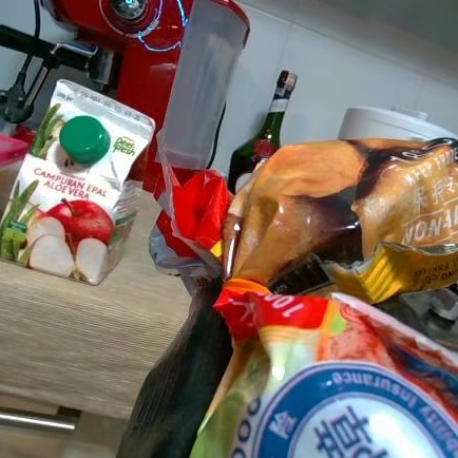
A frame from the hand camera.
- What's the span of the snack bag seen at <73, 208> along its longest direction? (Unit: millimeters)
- roughly 116 mm
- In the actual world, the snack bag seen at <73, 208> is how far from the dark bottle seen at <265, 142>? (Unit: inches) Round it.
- roughly 19 in
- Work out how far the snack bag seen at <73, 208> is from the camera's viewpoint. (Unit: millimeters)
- roughly 262 mm
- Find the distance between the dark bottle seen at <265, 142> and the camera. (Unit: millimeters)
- roughly 692 mm
